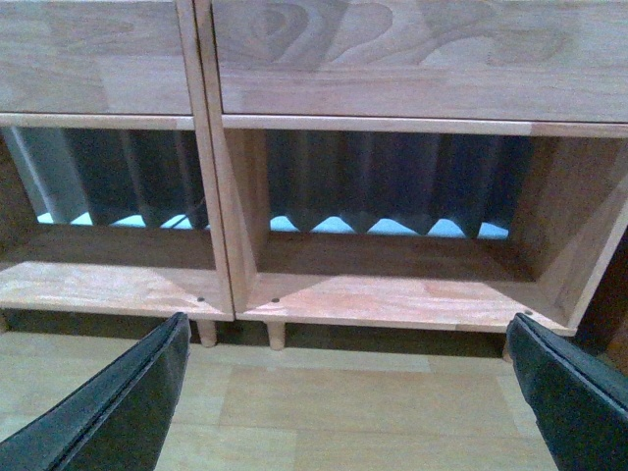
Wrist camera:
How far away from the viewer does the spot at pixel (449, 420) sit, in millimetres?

Roughly 672 mm from the viewpoint.

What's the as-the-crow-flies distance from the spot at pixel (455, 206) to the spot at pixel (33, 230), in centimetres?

They're about 100.6 cm apart.

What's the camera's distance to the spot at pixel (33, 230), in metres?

Its depth is about 0.933 m.

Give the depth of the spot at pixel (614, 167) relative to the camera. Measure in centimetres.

Estimated at 55.9 cm.

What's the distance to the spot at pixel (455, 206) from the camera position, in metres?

Depth: 0.905 m.

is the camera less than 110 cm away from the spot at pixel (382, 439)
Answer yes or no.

Yes

